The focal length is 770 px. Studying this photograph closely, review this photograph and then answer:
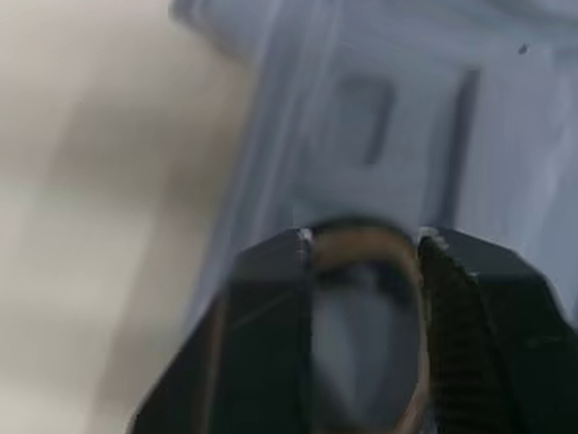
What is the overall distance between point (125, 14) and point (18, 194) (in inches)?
2.05

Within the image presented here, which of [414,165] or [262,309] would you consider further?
[414,165]

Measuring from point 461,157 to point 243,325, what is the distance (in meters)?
0.10

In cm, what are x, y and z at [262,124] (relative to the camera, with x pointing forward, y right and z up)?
(15.9, -0.5, 1.9)

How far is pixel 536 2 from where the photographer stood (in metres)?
0.17

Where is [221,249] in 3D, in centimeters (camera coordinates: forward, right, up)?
(14.6, -1.3, -0.6)

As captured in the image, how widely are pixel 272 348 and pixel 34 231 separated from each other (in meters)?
0.11

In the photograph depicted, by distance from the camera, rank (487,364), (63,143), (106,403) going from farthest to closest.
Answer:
(63,143) > (106,403) > (487,364)

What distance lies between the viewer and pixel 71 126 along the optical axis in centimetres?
17.5

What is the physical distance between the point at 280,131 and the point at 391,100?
2.5cm

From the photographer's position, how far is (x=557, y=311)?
0.07 m

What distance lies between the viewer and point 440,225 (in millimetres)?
152

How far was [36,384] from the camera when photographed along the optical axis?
151 mm

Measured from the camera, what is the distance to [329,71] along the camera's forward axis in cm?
16.8

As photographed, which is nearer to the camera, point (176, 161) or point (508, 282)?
point (508, 282)

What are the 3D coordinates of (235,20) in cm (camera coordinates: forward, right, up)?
(16.3, -1.1, 4.2)

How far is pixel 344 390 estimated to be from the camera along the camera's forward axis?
0.440 ft

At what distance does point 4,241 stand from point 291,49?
74 millimetres

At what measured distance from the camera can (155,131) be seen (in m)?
0.17

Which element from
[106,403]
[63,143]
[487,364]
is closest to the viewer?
[487,364]

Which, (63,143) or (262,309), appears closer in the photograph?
(262,309)

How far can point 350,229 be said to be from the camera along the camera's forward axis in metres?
0.15
